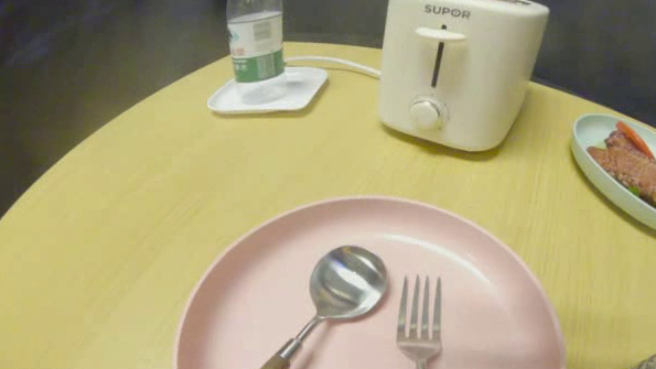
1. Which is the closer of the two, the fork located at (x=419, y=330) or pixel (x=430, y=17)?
The fork located at (x=419, y=330).
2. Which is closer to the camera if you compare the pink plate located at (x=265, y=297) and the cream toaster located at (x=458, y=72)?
The pink plate.
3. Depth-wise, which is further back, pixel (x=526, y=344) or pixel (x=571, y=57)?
Pixel (x=571, y=57).
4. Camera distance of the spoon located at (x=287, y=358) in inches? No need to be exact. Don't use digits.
Six inches.
